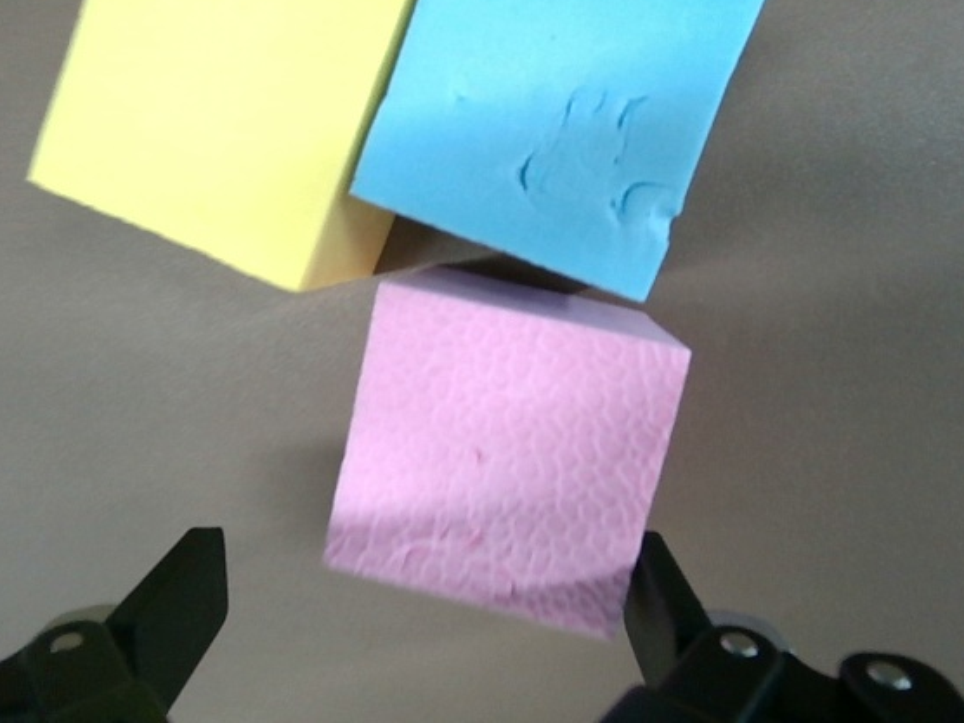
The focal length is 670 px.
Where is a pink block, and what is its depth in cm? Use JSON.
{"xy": [517, 410], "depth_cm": 12.7}
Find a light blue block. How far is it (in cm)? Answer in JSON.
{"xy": [571, 51], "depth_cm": 12.2}
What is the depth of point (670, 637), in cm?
10.8
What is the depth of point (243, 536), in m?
0.205
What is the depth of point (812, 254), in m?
0.178
